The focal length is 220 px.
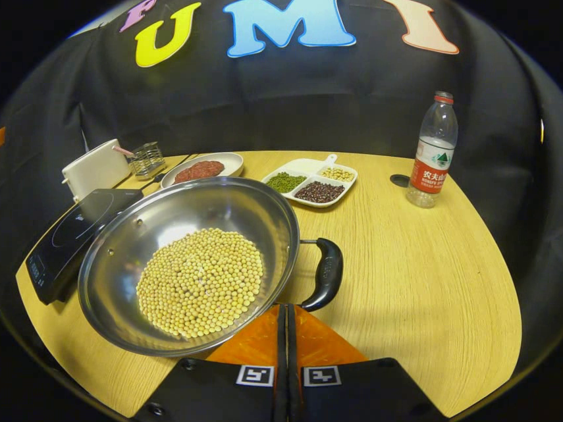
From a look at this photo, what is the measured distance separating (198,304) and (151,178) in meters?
0.526

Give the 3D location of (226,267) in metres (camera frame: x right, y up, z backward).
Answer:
(-0.068, -0.078, -0.243)

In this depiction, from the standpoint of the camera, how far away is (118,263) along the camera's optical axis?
228 millimetres

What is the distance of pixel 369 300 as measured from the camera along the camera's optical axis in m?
0.196

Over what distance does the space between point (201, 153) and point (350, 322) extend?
724mm

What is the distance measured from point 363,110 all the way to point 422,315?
53.2 centimetres

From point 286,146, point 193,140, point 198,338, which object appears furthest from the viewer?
point 193,140

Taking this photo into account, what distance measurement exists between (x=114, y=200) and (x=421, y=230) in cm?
58.2

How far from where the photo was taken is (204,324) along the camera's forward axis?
178mm

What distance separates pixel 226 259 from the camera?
0.255m

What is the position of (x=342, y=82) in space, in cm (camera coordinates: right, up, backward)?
(15.4, 38.0, -43.7)

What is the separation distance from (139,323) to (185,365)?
0.578ft

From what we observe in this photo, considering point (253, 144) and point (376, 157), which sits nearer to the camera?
point (376, 157)

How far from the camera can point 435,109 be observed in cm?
22.9

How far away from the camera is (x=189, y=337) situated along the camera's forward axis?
164mm

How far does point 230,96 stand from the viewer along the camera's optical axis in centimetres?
53.6

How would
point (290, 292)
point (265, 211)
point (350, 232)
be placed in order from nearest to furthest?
point (290, 292), point (265, 211), point (350, 232)

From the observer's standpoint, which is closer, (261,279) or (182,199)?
(261,279)

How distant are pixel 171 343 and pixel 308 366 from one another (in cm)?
15.8

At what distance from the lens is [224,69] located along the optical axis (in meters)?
0.477

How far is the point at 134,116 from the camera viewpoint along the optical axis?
2.040 feet

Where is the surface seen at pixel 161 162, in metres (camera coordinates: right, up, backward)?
(-0.391, 0.184, -0.595)

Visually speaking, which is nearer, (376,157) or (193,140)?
(376,157)
